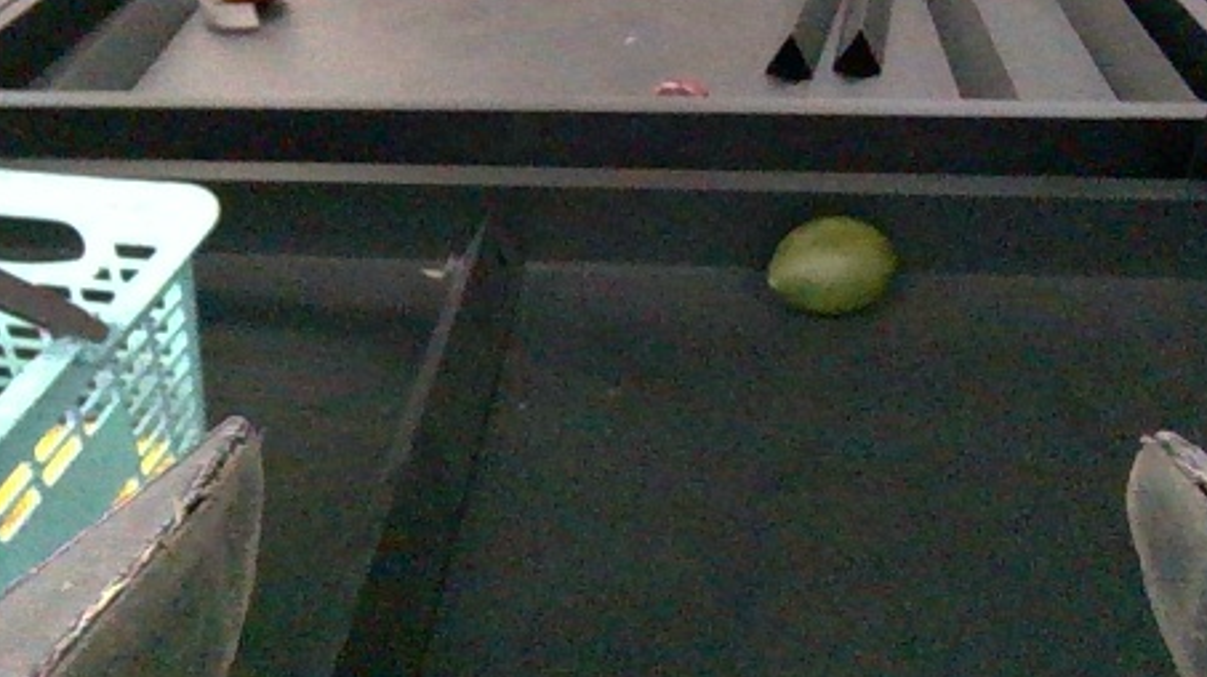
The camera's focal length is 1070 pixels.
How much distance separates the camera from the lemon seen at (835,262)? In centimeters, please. 75.0 centimeters
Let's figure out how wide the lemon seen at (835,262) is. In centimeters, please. 9.1 centimeters
